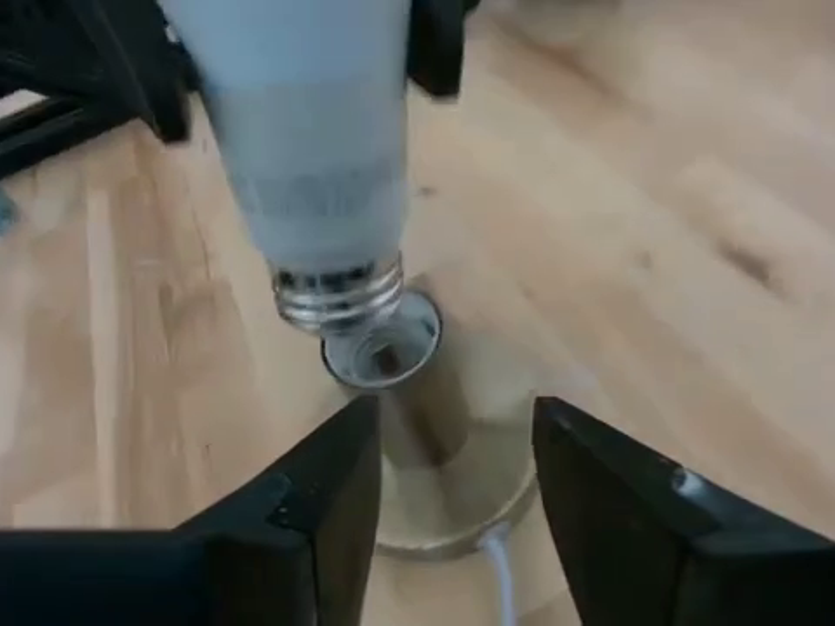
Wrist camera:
### what's the side-to-side gap from the fingers to the bulb
(in centimeters) Just the number. Positive means right.
-2.4

### how far up or down should you move the gripper, in its own frame, to line up on the bulb? (in centimeters) Just the number. Use signs: + is up.
+6.1

